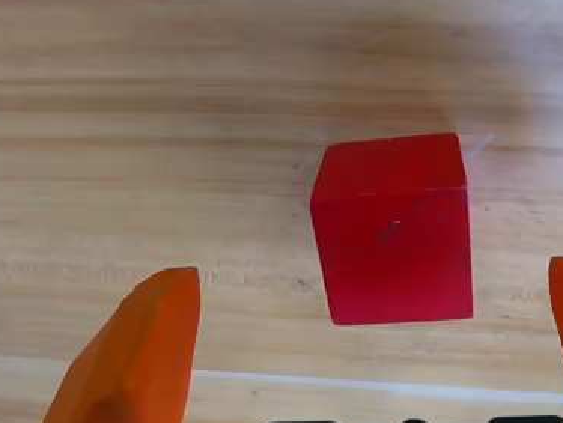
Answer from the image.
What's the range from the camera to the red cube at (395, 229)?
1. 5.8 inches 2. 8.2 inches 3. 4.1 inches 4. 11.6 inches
1
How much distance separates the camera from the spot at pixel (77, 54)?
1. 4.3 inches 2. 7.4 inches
2
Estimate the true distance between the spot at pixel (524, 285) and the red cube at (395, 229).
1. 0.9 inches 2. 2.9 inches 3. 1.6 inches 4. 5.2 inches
2
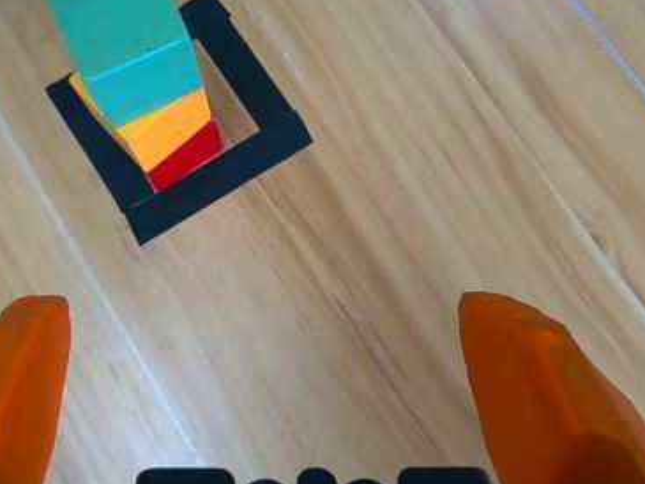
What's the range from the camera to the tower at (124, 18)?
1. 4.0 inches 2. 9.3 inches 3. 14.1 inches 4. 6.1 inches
2
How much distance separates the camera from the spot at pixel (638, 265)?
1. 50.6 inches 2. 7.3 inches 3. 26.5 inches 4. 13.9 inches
4
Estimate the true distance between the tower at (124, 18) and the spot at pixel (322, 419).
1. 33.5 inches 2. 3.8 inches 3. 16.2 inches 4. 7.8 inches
4
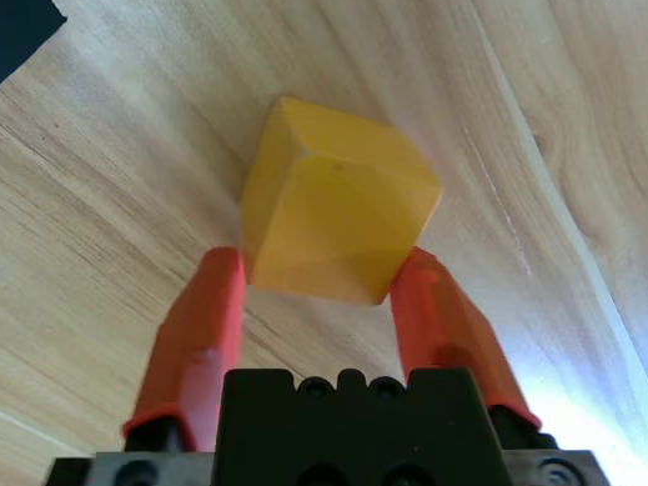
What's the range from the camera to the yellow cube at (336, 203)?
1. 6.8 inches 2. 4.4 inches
2
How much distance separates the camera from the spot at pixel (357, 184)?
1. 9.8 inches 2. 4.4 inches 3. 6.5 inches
2
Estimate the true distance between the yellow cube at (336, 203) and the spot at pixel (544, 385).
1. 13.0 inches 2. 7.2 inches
2
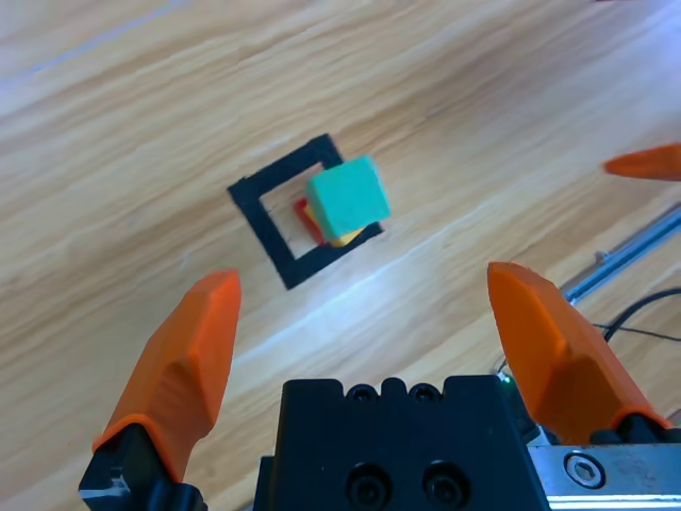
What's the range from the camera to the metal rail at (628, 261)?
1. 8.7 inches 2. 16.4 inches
2
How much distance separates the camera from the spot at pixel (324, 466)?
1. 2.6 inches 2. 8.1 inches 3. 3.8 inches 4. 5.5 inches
1
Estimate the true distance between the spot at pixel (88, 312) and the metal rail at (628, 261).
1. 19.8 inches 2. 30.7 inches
1
